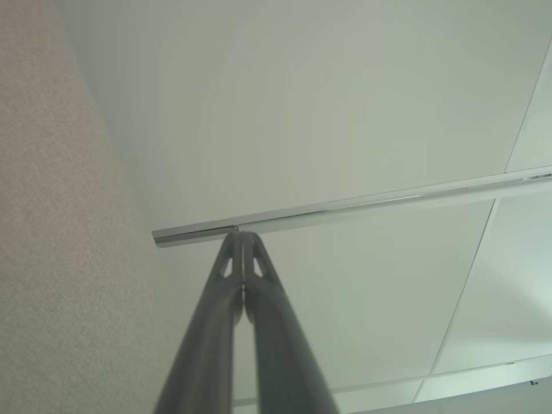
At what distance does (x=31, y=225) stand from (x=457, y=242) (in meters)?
1.125

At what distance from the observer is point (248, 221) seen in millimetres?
817

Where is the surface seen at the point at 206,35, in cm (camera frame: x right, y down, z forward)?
(-14.2, -35.0, 56.7)

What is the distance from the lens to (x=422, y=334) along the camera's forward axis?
121.9 cm

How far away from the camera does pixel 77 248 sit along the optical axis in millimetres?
241

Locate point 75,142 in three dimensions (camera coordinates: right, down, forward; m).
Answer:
(-0.211, -0.068, 0.275)

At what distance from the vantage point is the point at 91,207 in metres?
0.279

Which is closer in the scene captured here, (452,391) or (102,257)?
(102,257)

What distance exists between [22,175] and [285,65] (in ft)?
1.843

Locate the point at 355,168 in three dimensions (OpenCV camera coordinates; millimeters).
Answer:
(212, -103, 788)

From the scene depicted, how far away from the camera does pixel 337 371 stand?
1.269 m

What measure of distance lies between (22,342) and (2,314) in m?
0.025

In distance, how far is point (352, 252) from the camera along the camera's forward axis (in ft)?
3.087

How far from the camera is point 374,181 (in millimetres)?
816

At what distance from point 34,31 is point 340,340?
4.154ft

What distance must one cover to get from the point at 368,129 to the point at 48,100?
670 mm

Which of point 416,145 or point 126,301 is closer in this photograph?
point 126,301

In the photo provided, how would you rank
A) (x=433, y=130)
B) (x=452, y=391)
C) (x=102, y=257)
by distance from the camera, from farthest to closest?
(x=452, y=391) → (x=433, y=130) → (x=102, y=257)

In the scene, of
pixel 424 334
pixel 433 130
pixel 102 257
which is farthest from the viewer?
pixel 424 334

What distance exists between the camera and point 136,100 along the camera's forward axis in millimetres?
595

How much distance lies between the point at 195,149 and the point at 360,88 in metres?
0.413

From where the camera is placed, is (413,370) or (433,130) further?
(413,370)

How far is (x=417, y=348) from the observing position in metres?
1.266
